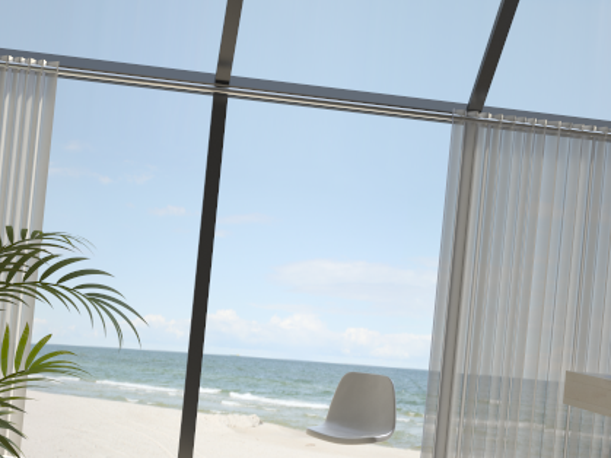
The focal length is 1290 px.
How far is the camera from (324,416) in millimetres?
17068

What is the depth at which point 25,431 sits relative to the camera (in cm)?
1651

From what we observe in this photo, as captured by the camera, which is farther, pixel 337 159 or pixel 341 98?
pixel 337 159

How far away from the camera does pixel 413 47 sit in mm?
17289

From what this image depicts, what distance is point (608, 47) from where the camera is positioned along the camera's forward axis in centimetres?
1704

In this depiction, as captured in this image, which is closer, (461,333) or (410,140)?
(461,333)

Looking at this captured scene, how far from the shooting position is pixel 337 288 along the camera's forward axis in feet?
56.3

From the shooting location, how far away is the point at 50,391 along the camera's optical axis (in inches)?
654

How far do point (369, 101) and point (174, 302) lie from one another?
409 inches

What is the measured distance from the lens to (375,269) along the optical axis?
17.2 meters

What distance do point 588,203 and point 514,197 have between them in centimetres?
42

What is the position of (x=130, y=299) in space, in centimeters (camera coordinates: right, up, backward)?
(-230, -93, -1690)

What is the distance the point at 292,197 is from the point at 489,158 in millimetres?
10292

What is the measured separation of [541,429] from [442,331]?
0.76 meters

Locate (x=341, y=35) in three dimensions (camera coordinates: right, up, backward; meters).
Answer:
(0.49, 2.57, -17.30)

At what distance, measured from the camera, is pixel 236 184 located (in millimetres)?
17138

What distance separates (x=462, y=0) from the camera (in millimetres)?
17284

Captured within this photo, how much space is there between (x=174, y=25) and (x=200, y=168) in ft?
6.27

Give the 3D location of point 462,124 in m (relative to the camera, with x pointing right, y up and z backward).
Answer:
(0.84, 0.55, -6.88)

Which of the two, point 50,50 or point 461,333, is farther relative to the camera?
point 50,50

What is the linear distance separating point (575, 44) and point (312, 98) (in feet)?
36.3
